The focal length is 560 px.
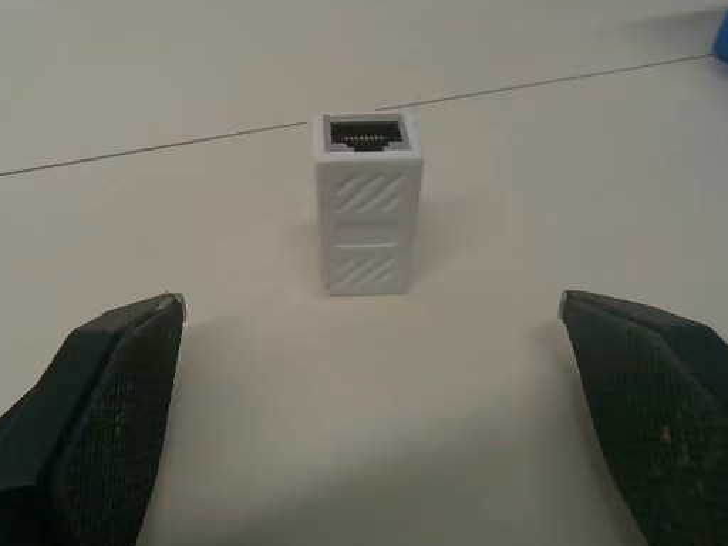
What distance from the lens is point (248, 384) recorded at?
0.341ft

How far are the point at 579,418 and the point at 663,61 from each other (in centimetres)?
15.2

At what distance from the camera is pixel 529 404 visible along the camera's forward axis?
103 mm

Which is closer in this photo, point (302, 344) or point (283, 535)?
point (283, 535)

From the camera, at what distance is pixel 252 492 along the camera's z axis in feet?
0.293

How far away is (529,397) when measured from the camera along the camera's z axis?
104 mm

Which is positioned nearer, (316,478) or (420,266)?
(316,478)

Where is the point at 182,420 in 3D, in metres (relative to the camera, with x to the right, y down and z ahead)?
(-0.032, 0.026, 0.098)

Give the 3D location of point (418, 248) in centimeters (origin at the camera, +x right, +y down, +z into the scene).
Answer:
(1.2, -0.6, 13.0)

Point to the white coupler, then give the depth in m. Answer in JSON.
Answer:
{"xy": [367, 206], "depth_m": 0.105}

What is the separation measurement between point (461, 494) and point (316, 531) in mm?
24

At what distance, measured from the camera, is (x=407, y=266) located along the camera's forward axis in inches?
4.57

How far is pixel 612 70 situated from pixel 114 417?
190 millimetres

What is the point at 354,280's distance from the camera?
11.7 centimetres

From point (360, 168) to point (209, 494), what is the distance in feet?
0.198

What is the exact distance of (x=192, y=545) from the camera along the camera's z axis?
0.273ft

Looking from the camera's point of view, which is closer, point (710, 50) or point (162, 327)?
point (162, 327)

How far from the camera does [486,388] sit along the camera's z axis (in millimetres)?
106
